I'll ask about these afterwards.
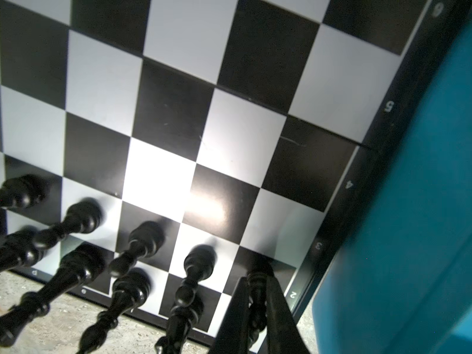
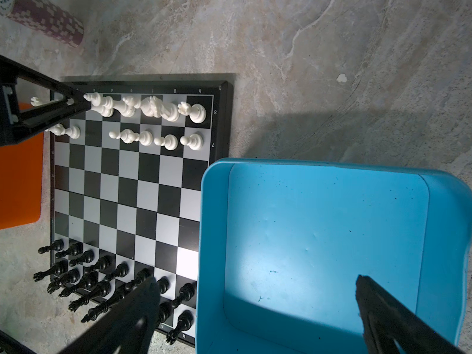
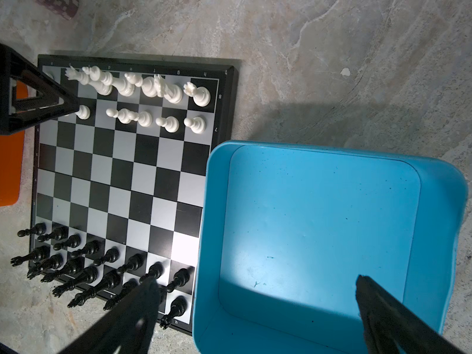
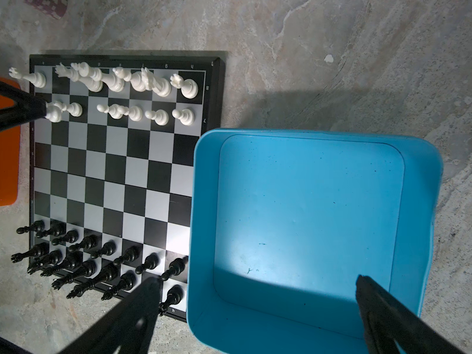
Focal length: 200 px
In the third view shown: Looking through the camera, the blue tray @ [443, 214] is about 13 centimetres away.
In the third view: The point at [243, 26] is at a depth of 21 centimetres.
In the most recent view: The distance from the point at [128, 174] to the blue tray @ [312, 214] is 22 centimetres.
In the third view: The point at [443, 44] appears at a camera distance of 15 centimetres.
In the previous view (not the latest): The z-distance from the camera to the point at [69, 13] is 28 centimetres.
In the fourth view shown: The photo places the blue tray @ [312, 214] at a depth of 20 centimetres.
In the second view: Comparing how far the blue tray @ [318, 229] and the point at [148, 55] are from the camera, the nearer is the blue tray @ [318, 229].
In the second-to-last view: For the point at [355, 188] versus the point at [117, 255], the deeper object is the point at [117, 255].
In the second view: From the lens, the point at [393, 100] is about 16 centimetres away.
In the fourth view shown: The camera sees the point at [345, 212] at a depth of 19 centimetres.
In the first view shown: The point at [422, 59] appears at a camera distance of 7 centimetres.
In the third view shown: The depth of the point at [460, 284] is 16 centimetres.
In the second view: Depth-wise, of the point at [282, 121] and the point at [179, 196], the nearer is the point at [282, 121].
